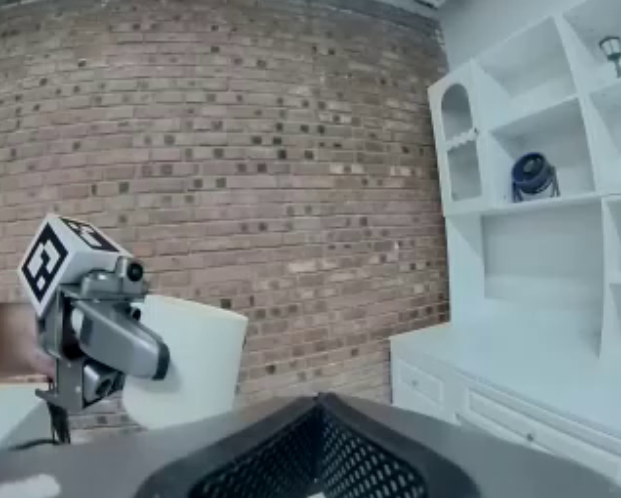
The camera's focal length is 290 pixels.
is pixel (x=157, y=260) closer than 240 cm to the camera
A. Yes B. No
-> A
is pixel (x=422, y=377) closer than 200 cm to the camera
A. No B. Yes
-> B
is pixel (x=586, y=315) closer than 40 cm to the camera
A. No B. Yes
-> A
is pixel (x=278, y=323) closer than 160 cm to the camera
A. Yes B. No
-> A
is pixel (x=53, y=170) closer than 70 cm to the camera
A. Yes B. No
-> B
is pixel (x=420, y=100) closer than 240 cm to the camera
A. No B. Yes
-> B
